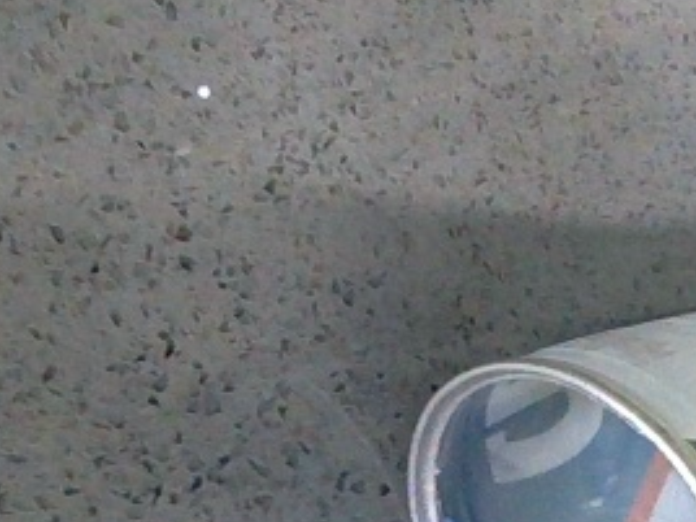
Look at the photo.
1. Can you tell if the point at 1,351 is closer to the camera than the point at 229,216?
yes
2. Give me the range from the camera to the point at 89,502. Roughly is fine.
approx. 16 cm
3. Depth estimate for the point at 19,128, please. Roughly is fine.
approx. 16 cm
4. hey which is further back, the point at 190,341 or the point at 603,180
the point at 603,180
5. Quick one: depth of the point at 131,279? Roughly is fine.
approx. 17 cm
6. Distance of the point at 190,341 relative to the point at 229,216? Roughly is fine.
approx. 2 cm
